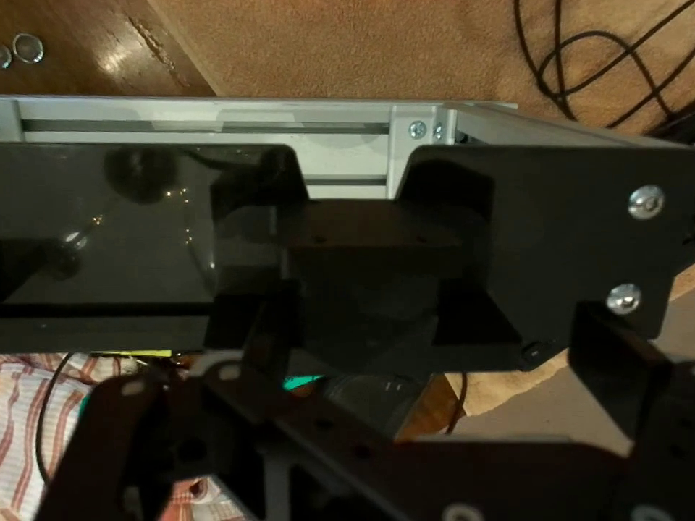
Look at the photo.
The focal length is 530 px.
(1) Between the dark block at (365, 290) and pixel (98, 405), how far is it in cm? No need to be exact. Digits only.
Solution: 8
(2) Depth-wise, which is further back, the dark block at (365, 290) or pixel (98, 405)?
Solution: dark block at (365, 290)
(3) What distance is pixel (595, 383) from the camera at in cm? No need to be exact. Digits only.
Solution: 15
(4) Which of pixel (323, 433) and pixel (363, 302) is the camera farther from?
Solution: pixel (363, 302)
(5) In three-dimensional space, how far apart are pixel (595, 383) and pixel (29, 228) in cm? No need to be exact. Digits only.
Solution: 19
